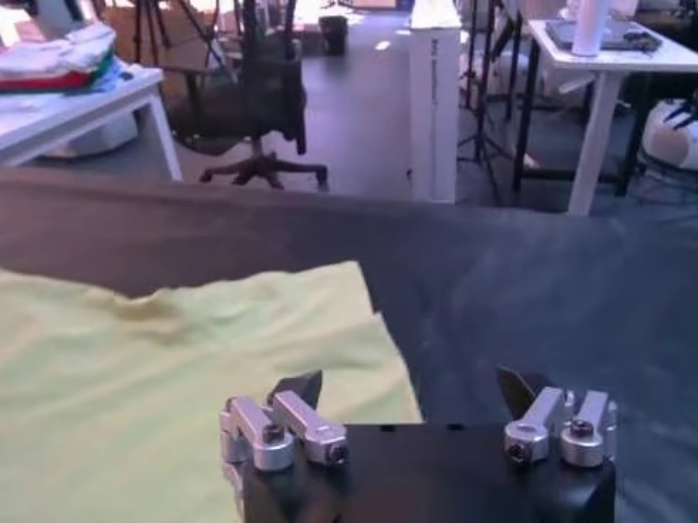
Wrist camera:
Looking through the camera, point (337, 259) is about 0.48 m away.
Looking through the camera, point (4, 203) is about 0.63 m away.
Looking through the camera, point (472, 178) is about 2.36 m away.
Looking through the camera, point (185, 304) is about 0.44 m away.
Looking through the camera, point (643, 449) is about 0.29 m away.
Looking through the camera, point (307, 304) is about 0.42 m away.
